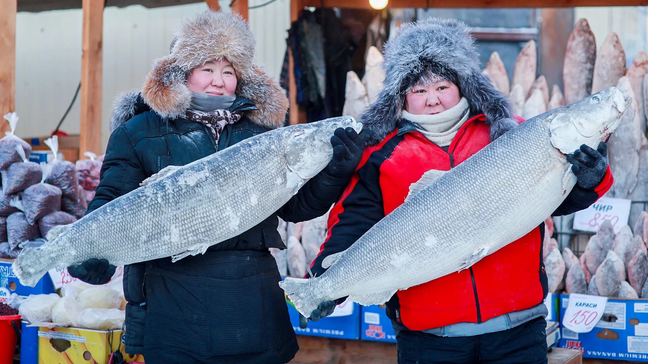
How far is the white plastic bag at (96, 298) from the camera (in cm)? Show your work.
Edges: (76, 298), (121, 298)
Actual size ≈ 27.1 cm
Size in pixels = 121 − 76 = 45 px
Focal length ≈ 580 px
Depth = focal length × actual size ÷ size in pixels = 580 × 27.1 ÷ 45 = 349.3 cm
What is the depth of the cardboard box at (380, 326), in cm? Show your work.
Edges: (376, 305), (376, 341)
Actual size ≈ 24.1 cm
Size in pixels = 341 − 305 = 36 px
Depth = focal length × actual size ÷ size in pixels = 580 × 24.1 ÷ 36 = 388.3 cm
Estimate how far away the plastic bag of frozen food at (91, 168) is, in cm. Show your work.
Edges: (89, 151), (89, 190)
Actual size ≈ 31.0 cm
Size in pixels = 190 − 151 = 39 px
Depth = focal length × actual size ÷ size in pixels = 580 × 31.0 ÷ 39 = 461.0 cm
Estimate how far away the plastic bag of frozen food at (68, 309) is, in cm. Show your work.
Edges: (66, 296), (66, 325)
Actual size ≈ 17.0 cm
Size in pixels = 325 − 296 = 29 px
Depth = focal length × actual size ÷ size in pixels = 580 × 17.0 ÷ 29 = 340.0 cm
